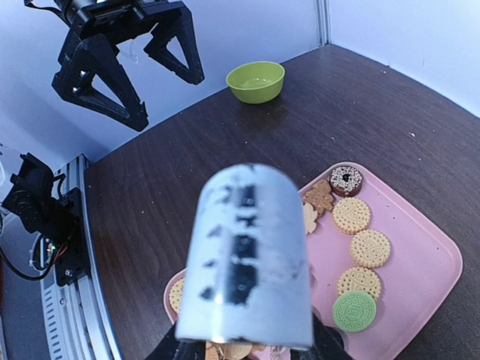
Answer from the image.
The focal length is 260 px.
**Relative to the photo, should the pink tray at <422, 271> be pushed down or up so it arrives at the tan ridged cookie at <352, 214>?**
up

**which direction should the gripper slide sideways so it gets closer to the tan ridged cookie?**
right

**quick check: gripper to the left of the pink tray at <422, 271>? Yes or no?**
yes

